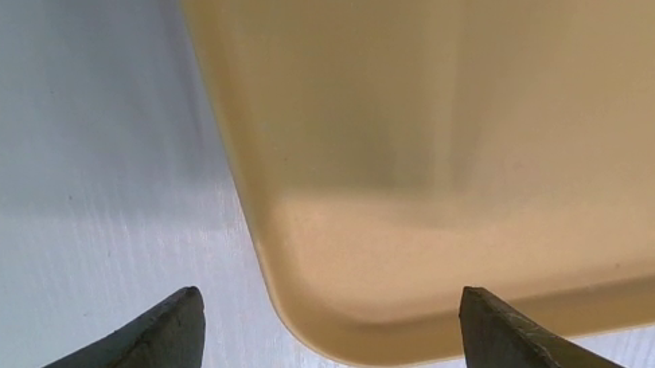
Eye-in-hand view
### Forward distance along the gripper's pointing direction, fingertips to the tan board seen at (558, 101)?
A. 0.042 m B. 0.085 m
A

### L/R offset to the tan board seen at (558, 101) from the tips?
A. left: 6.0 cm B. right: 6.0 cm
B

